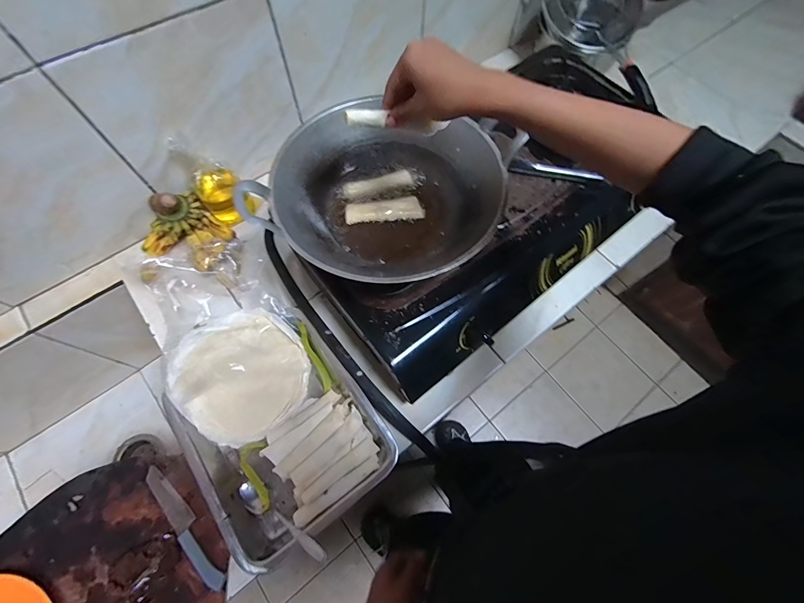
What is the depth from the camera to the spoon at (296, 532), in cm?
47.8
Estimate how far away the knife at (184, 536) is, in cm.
47.3
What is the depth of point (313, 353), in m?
0.573
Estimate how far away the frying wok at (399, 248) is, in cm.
48.8
